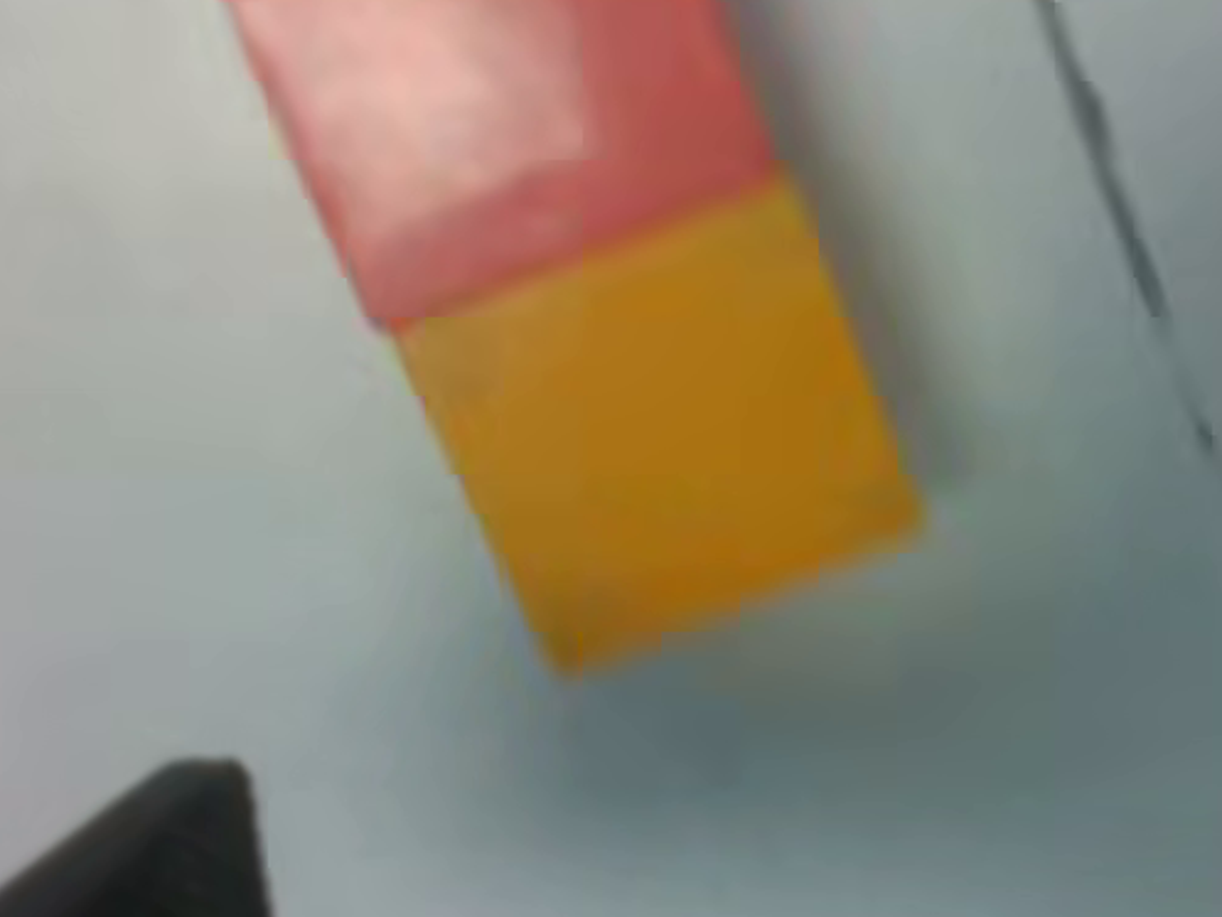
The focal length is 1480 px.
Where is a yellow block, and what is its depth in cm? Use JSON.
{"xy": [660, 421], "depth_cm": 13.3}
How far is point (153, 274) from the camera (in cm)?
16.3
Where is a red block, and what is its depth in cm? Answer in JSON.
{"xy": [458, 121], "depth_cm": 12.5}
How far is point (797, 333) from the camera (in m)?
0.132
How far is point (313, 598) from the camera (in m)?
0.175
